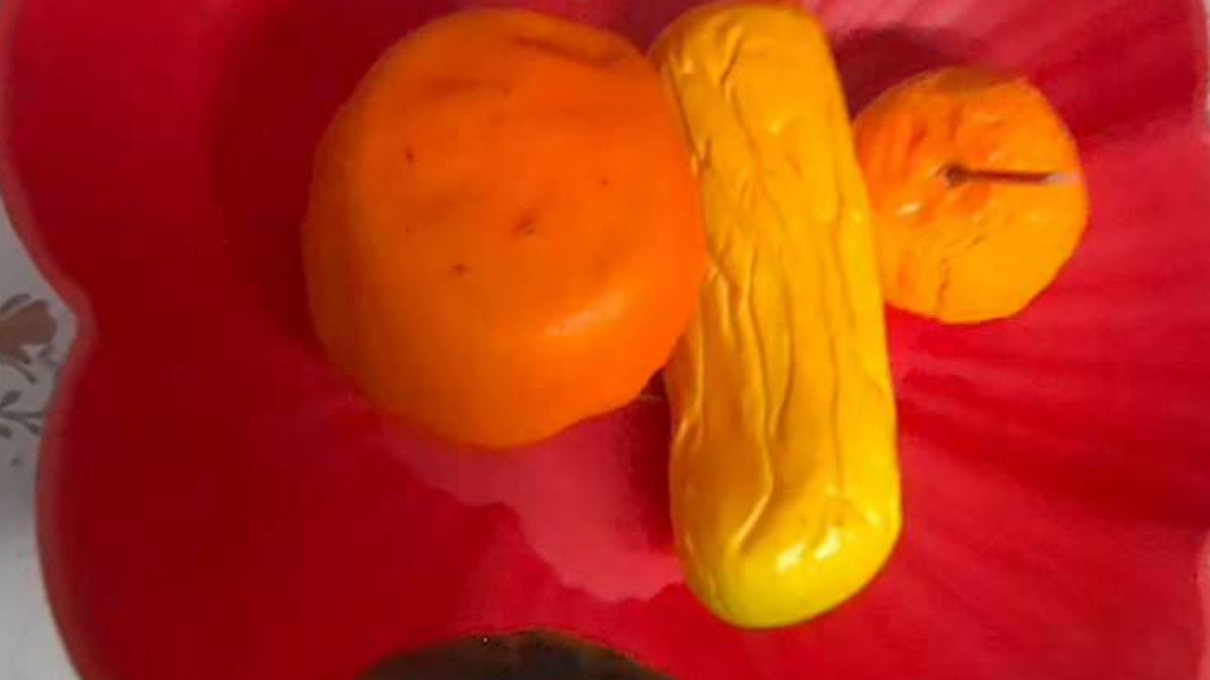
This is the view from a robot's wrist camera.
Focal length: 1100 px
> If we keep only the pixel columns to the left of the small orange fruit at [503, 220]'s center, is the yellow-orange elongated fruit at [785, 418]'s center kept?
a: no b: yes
a
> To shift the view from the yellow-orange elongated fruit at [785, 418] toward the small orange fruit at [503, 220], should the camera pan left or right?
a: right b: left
b
